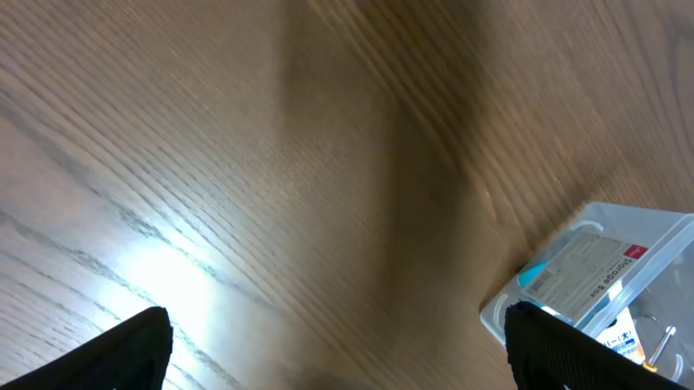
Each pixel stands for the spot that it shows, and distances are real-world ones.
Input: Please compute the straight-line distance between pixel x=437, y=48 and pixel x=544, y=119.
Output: I get 12 centimetres.
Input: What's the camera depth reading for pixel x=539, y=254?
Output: Estimated at 34 centimetres.
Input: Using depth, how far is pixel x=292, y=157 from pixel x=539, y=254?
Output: Looks like 25 centimetres.
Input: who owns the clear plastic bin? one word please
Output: unknown
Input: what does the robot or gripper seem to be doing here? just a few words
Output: maybe reaching toward a plastic bin
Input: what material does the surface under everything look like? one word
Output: wood
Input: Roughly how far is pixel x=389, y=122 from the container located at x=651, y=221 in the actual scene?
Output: Best guess: 22 centimetres.
